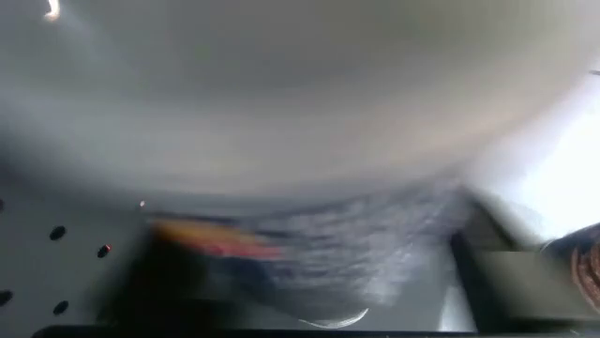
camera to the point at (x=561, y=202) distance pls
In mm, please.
217 mm.
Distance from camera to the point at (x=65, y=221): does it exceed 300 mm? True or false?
False.
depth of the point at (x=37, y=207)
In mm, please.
102 mm.
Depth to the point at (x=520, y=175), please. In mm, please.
231 mm.
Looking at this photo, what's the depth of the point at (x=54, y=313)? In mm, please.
120 mm.
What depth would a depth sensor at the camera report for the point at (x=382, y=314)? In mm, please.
191 mm.
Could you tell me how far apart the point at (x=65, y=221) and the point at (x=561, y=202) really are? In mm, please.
292 mm.
